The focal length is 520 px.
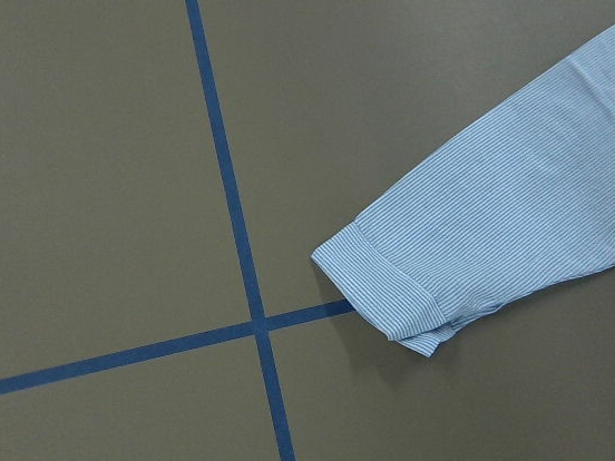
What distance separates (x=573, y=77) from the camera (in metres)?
0.439

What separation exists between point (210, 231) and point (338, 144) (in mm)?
121

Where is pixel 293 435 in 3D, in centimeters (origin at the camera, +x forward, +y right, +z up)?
(36.1, -1.0, -14.3)

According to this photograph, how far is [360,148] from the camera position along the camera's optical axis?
41.0 cm

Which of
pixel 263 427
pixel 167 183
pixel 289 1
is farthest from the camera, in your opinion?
pixel 289 1

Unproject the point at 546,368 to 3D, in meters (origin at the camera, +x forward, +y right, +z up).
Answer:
(0.388, 0.178, -0.103)

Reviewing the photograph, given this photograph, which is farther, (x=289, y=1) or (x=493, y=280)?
(x=289, y=1)

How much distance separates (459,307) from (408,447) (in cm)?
10.5

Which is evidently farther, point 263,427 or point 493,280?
point 493,280

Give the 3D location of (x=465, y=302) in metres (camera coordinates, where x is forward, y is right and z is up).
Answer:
(0.381, 0.115, -0.053)

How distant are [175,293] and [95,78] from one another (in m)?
0.180

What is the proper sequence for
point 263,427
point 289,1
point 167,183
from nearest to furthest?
point 263,427 → point 167,183 → point 289,1

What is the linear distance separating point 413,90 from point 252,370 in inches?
10.03

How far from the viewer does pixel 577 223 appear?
41.1 centimetres

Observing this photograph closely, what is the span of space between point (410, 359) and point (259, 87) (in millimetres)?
240

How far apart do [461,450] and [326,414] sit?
10.0cm

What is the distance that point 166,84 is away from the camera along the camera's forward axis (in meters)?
0.405

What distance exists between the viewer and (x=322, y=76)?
420 millimetres

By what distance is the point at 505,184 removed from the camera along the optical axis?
1.342 ft

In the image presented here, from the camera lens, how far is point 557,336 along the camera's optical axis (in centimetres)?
39.4

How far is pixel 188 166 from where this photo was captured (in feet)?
1.290

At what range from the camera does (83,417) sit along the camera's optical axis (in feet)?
1.150
